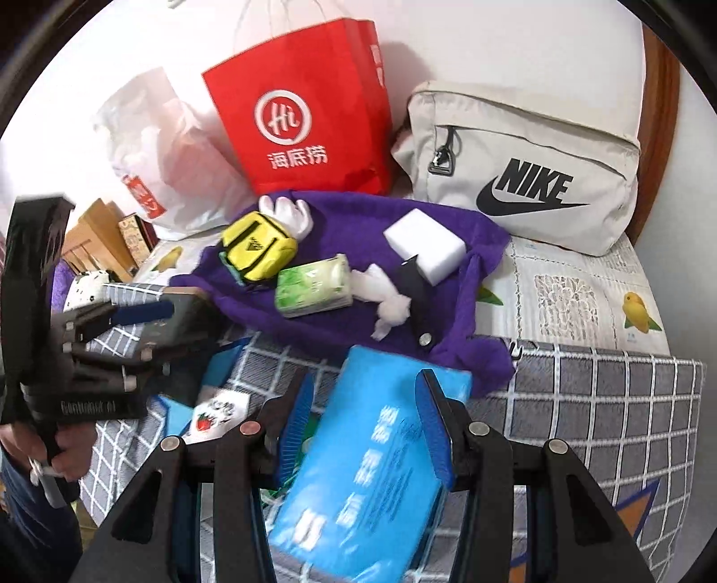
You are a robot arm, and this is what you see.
Q: what's the real distance the purple cloth at (341, 233) to the green tissue pack at (314, 287)
No need to be exact. Use a full sentence.
A: Between the purple cloth at (341, 233) and the green tissue pack at (314, 287), the distance is 12 cm.
Q: how far is it the white sponge block at (426, 245) to the beige Nike bag at (520, 166)
No need to be exact. Use a full sentence.
A: Measured point to point, the white sponge block at (426, 245) and the beige Nike bag at (520, 166) are 15 cm apart.
Q: distance from camera to the red paper bag at (305, 112)? No need to be exact. Use a full sentence.
A: The estimated depth of the red paper bag at (305, 112) from the camera is 28 cm.
